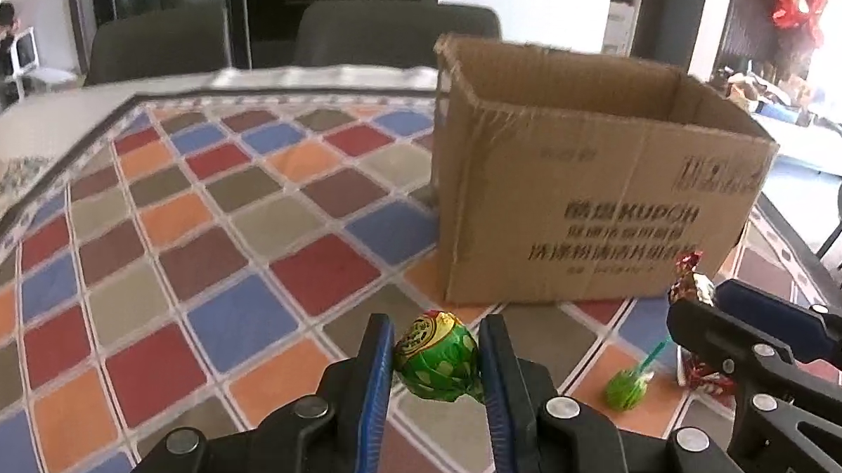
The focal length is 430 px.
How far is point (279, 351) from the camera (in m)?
0.258
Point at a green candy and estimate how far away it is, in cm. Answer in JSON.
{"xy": [434, 355], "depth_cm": 10.7}
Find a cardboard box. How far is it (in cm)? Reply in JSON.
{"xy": [579, 172], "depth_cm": 23.2}
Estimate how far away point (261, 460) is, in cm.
6.1
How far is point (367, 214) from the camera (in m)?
0.379
